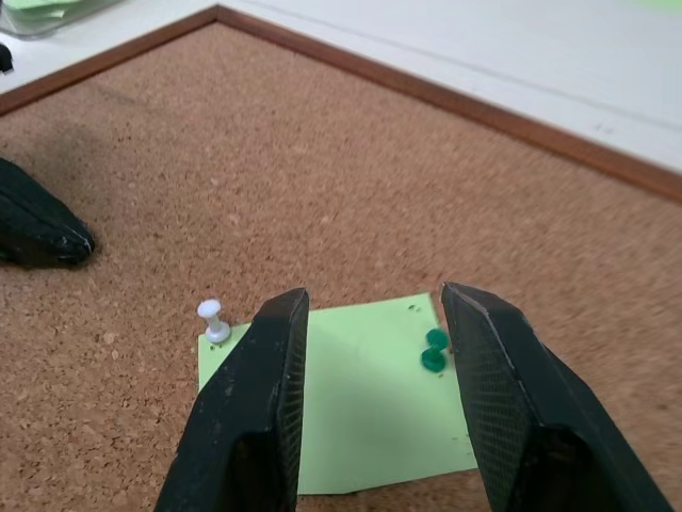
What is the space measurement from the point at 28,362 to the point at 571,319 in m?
0.17

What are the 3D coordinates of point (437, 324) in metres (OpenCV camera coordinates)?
(0.033, 0.022, 0.137)

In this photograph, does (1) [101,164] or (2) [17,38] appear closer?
(1) [101,164]

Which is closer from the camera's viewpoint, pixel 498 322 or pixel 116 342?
pixel 498 322

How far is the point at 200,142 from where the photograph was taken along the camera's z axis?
0.20 m

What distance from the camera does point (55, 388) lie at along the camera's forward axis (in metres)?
0.12

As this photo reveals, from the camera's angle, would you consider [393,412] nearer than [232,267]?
Yes

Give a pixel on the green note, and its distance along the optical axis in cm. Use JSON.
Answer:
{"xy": [362, 411], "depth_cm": 11.9}

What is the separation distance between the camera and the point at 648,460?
111 mm

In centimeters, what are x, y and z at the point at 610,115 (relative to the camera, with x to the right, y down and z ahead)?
(15.1, -7.9, 23.0)

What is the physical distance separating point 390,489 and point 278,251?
0.09 m

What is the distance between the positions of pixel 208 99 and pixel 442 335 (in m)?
0.18

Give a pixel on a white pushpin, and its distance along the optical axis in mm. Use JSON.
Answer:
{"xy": [214, 319], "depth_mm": 128}

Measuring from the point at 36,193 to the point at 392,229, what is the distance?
133 mm

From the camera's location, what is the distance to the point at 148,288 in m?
0.15

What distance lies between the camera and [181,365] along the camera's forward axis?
12.9 cm

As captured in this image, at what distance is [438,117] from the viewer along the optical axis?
0.21 m

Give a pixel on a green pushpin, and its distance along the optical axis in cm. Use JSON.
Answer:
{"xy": [434, 349], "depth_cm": 12.6}

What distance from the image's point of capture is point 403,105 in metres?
0.22

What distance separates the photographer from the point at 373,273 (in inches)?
5.91
